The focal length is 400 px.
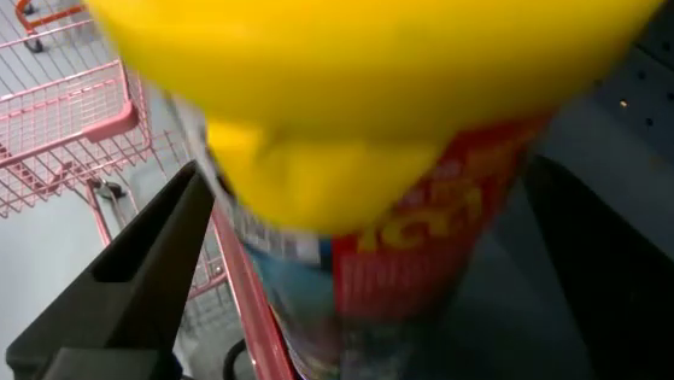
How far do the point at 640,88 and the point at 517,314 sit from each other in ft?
0.672

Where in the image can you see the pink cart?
(63,121)

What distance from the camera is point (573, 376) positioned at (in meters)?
0.208

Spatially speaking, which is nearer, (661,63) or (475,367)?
(475,367)

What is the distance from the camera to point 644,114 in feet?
0.981

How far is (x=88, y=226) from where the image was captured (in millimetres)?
1377

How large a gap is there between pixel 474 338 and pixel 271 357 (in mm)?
112

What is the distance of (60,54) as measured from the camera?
77.64 inches

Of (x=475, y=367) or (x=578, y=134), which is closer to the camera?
(x=475, y=367)

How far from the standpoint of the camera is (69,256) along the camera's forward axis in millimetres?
1317

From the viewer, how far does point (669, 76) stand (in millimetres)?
277

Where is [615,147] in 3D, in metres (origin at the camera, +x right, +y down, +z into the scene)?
(0.215, -0.033, 0.305)

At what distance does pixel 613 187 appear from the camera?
28.3 centimetres

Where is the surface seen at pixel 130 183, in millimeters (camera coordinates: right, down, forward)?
(-739, -22, 1442)

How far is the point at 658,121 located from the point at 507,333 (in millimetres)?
206

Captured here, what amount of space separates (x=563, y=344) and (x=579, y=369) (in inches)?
0.52

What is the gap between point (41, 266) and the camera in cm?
128.0
